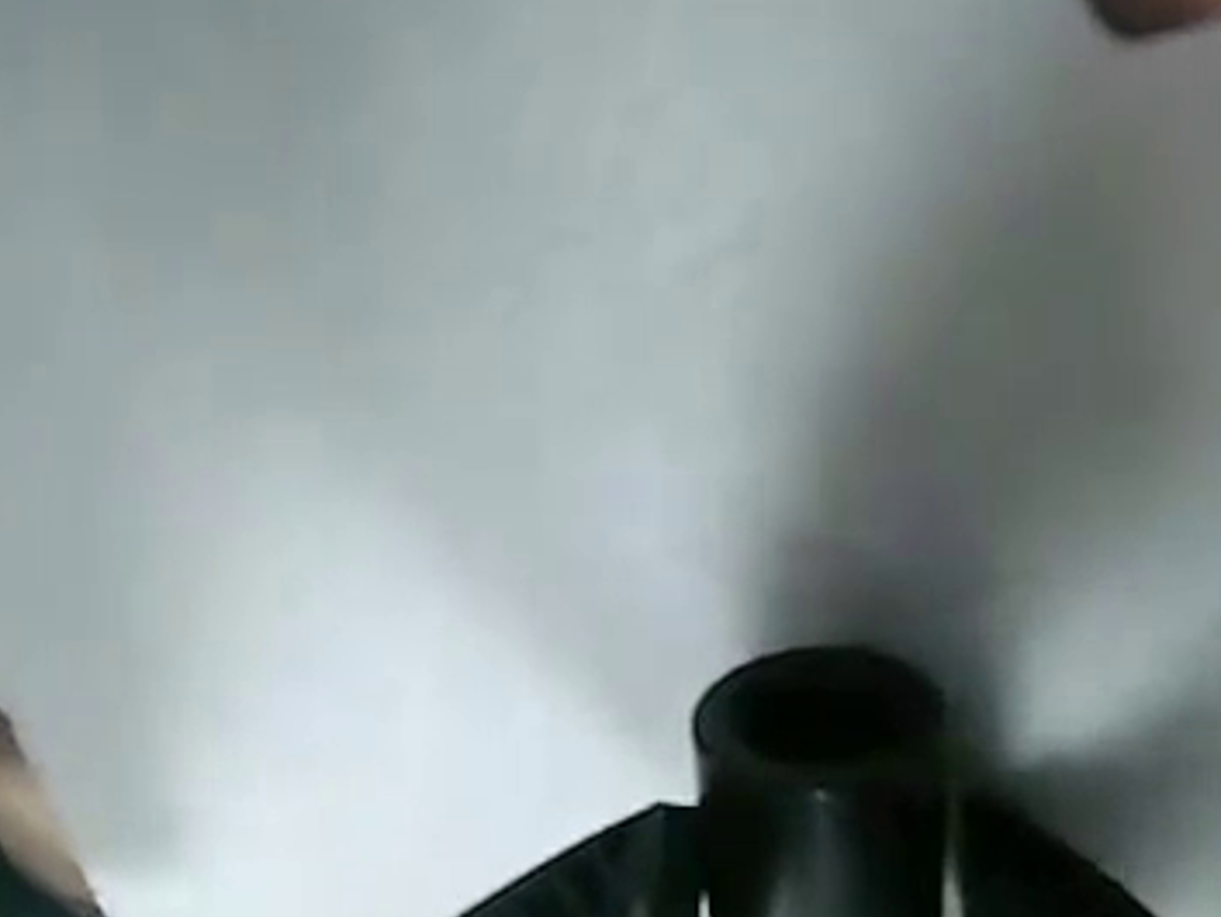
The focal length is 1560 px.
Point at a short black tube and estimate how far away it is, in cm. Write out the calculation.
Pixel: (831, 894)
Edge pixels: (703, 892), (949, 892)
Size in pixels = 949 - 703 = 246 px
True size ≈ 2.0 cm
Distance from the camera = focal length * true size / size in pixels = 1560 * 2.0 / 246 = 12.7 cm
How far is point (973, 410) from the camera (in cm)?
11.6
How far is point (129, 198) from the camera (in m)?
0.144
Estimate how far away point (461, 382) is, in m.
0.137
